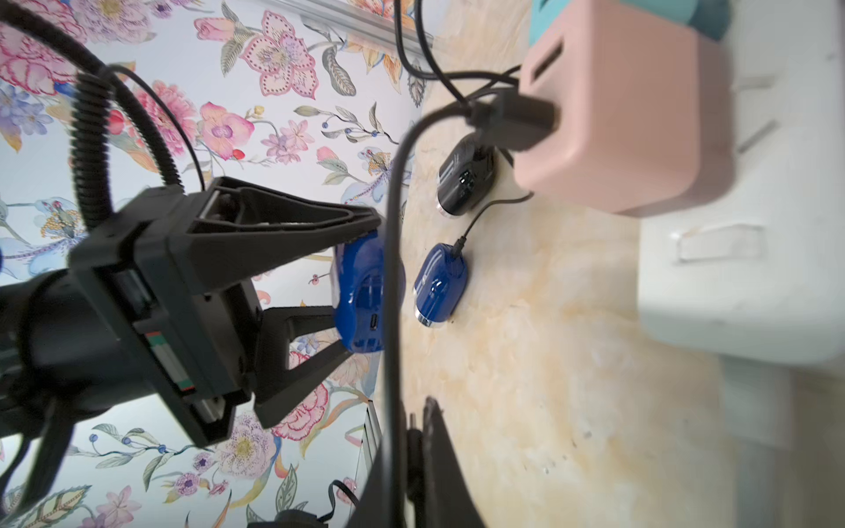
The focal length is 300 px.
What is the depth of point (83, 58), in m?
0.108
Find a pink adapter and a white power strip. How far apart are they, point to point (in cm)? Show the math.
Pink adapter: pixel (617, 104), depth ≈ 6.5 cm
White power strip: pixel (740, 273), depth ≈ 6.8 cm
Offset across the image ≈ 4.6 cm
Depth offset = 6.8 − 6.5 = 0.3 cm
Distance = √(offset across the image² + depth offset²) = √(4.6² + 0.3²) = 4.6 cm
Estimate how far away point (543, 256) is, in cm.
17.1
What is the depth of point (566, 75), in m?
0.069
